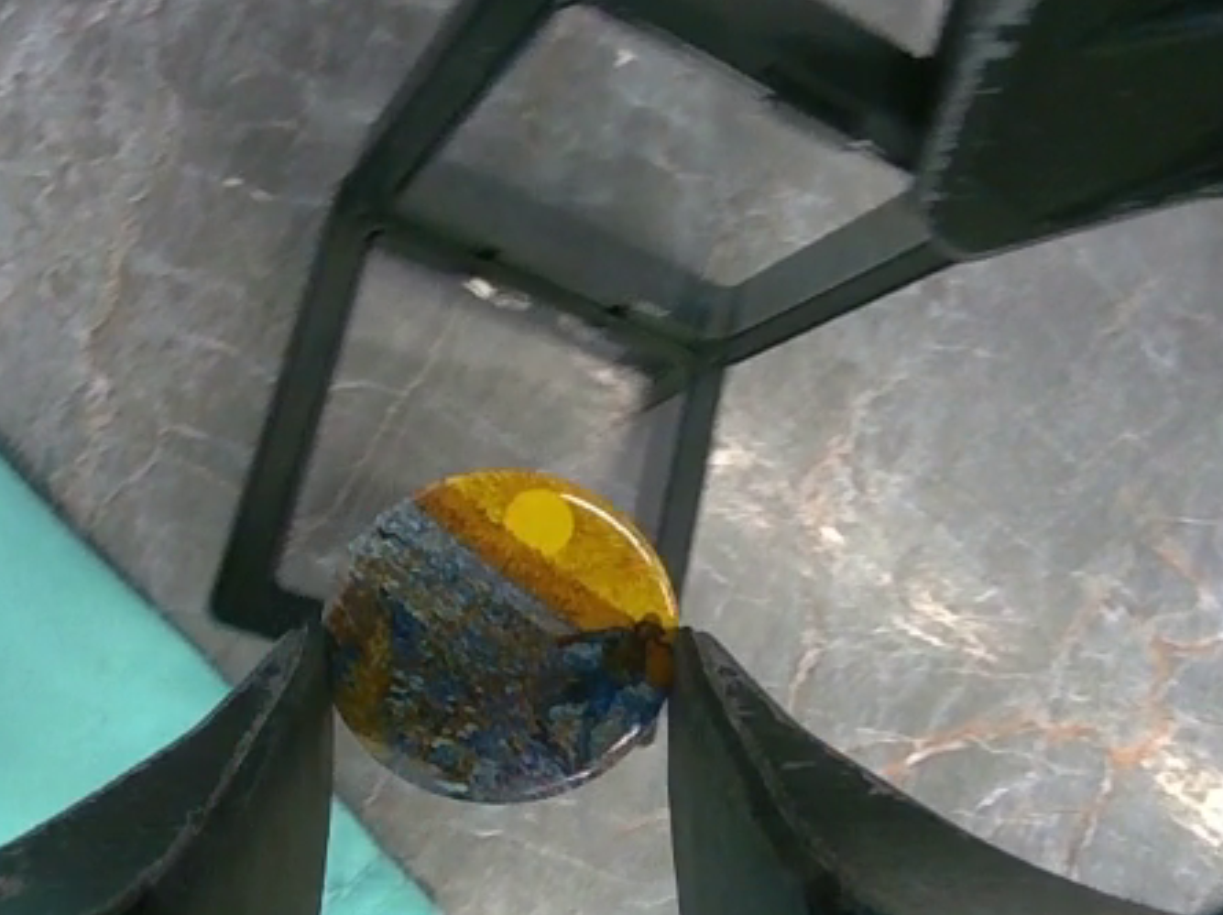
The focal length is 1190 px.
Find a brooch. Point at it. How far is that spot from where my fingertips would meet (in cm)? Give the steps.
Where the fingertips would meet: pixel (506, 663), depth ~ 14.9 cm
Brooch: pixel (504, 636), depth ~ 14.1 cm
Ahead = object depth - fingertip depth = 14.1 - 14.9 = -0.8 cm
Right of the fingertips ~ 0.0 cm
Down from the fingertips ~ -0.4 cm
Straight-line distance = sqrt(ahead**2 + right**2 + down**2) = sqrt((-0.8)**2 + 0.0**2 + (-0.4)**2) = 0.9 cm
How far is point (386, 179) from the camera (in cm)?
16.5
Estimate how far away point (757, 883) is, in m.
0.086
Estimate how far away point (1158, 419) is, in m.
0.220
